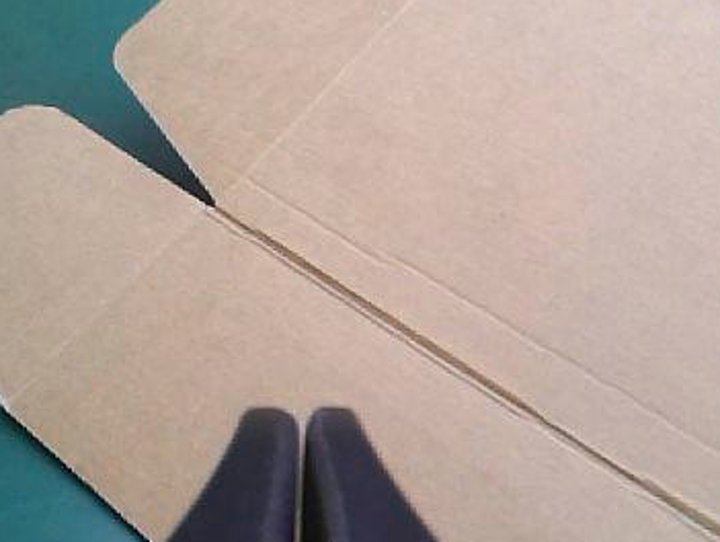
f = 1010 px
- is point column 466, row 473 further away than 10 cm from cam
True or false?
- true
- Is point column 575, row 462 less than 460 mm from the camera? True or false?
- true
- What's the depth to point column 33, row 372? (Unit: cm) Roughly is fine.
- 33 cm
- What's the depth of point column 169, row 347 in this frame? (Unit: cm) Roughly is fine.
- 32 cm
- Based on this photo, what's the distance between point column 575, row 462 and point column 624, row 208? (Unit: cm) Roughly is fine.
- 9 cm
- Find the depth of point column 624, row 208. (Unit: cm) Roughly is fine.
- 33 cm
